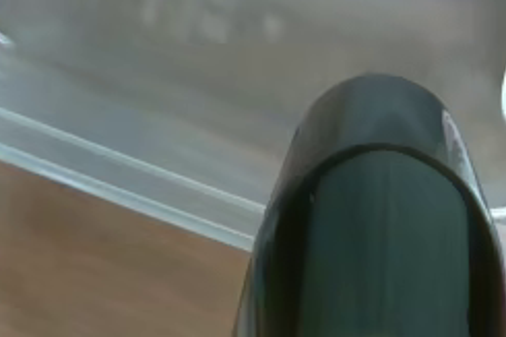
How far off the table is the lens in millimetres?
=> 306 mm
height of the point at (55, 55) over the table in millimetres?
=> 0 mm
